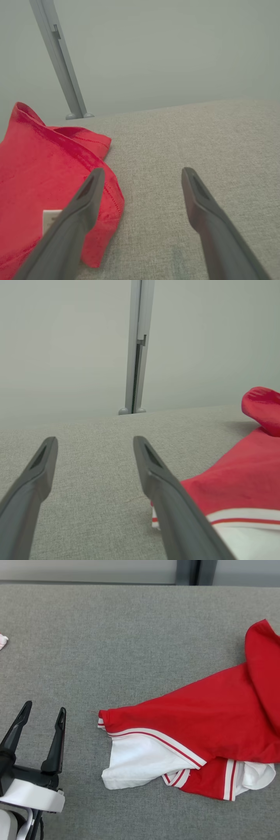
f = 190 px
How much further away from here is the grey post near (136, 346) than the garment near (270, 466)? (Unit: m)
roughly 0.471 metres
Pick the nearer of the spot at pixel (131, 401) and the spot at pixel (190, 463).
the spot at pixel (190, 463)
Seen from the camera, which is farther off, the spot at pixel (43, 466) or the spot at pixel (115, 480)?
the spot at pixel (115, 480)
Say how far the grey post near (136, 346) is from the garment near (270, 466). (Unit: m)
roughly 0.579 metres
Tell me how far into the scene the spot at pixel (6, 330) sits, measured from the camera. (Unit: m)
roughly 0.514 metres
